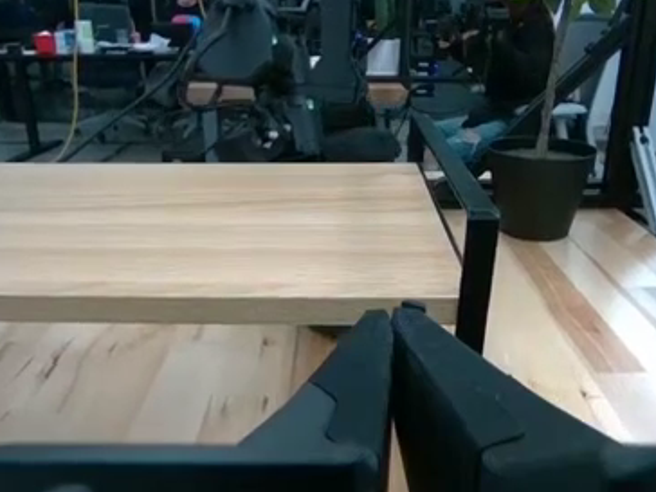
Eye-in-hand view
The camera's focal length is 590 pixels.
Checking: how far is the spot at (x=128, y=422) from my camera right now, in centimeters?
=> 36.3 cm
Find the depth of the spot at (x=267, y=188). Give it in centimeters.
=> 32.8 cm
What is the distance between the spot at (x=94, y=186) and the spot at (x=267, y=188), measured point to point, in centimeters?
=> 9.8 cm
What's the depth to the spot at (x=301, y=370), in centimeters?
=> 41.4 cm
What distance separates the spot at (x=415, y=345) from the camera, in centimeters?
=> 8.6 cm
Find the depth of the spot at (x=130, y=350). Give it in centimeters.
=> 44.1 cm
Quick one: depth of the spot at (x=307, y=251), in centimeters?
=> 24.5 cm
